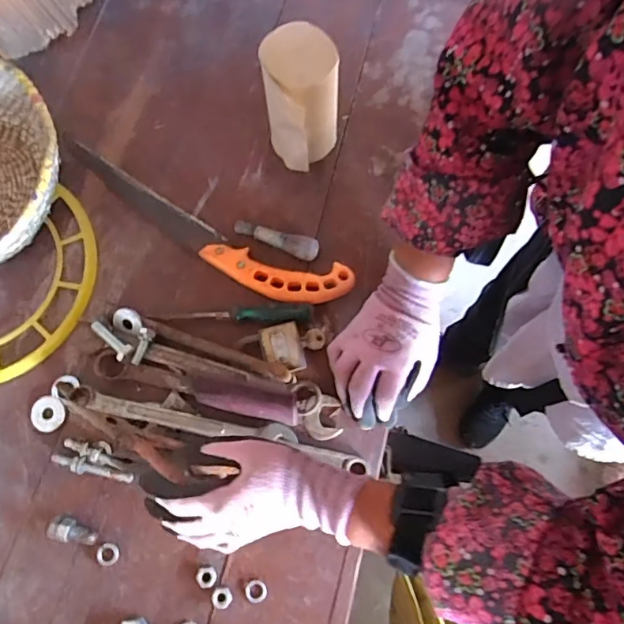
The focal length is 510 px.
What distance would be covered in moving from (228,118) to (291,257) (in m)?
0.198

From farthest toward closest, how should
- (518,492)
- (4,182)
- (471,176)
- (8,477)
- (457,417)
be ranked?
(457,417)
(4,182)
(8,477)
(471,176)
(518,492)

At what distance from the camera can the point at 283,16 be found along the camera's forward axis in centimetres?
63.1

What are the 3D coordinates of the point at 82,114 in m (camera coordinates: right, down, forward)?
(-0.272, -0.234, 0.600)

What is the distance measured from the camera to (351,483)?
36.9cm

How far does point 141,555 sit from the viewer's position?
1.551 feet

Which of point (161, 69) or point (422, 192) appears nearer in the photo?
point (422, 192)

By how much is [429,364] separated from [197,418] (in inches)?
9.12

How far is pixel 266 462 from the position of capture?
380 mm

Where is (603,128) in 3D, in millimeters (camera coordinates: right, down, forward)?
(137, -86, 238)

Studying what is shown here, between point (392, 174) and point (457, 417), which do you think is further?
point (457, 417)

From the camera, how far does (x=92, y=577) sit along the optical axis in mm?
467

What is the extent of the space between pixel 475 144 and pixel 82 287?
412mm

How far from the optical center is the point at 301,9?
0.630 metres

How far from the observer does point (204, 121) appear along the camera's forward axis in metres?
0.596

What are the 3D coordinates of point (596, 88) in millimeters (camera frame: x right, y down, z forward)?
(127, -99, 226)

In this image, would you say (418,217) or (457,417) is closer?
(418,217)

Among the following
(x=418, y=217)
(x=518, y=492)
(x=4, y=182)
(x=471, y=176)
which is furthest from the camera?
(x=4, y=182)

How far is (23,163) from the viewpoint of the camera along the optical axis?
56.7cm

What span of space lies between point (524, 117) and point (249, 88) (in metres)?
0.400

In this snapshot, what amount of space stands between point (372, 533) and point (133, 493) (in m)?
0.252

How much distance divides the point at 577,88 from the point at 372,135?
14.57 inches

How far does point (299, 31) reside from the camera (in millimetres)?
479
